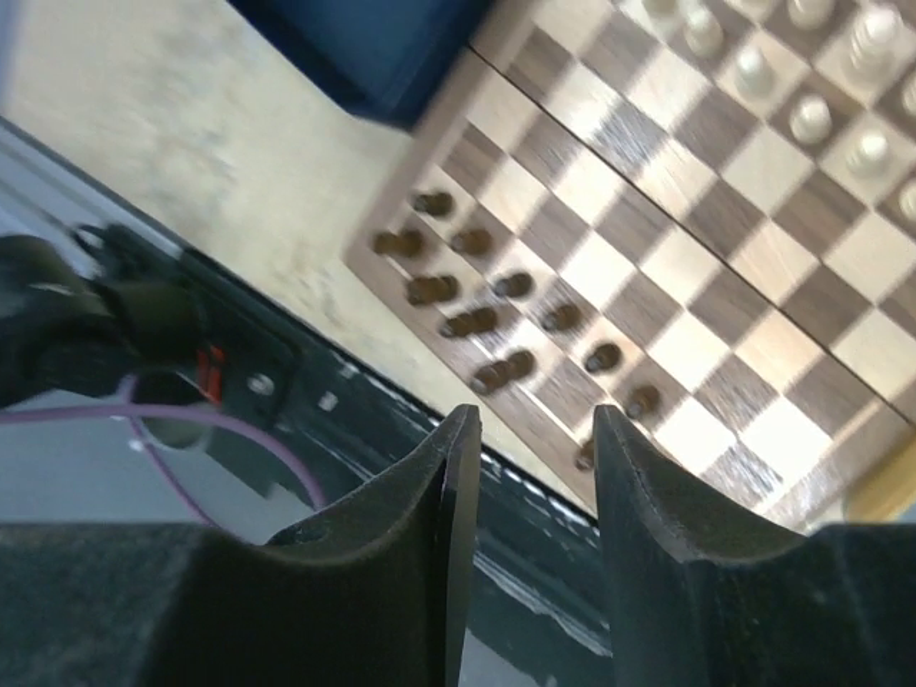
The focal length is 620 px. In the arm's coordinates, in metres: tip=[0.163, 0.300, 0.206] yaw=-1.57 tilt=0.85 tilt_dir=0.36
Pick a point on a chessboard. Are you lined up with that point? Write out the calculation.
Chessboard: at (747, 211)
Going straight down, the gripper lands at: (669, 345)
Error right in the picture ≈ 0.035 m
Error up in the picture ≈ 0.064 m
Picture right, in the arm's axes = (cos(yaw), sin(yaw)) = (cos(-1.57), sin(-1.57)) = (0.001, -1.000)
Picture up, in the arm's axes = (-sin(yaw), cos(yaw)) = (1.000, 0.001)
Move = error right × picture right + error up × picture up = 0.035 × (0.001, -1.000) + 0.064 × (1.000, 0.001) = (0.064, -0.035) m
Target = tip + move = (0.163, 0.300) + (0.064, -0.035) = (0.227, 0.265) m
Length of the move = √(0.064² + (-0.035)²) = 0.073 m
Lined up (within 0.02 m)? 0.073 ≥ 0.02, so no
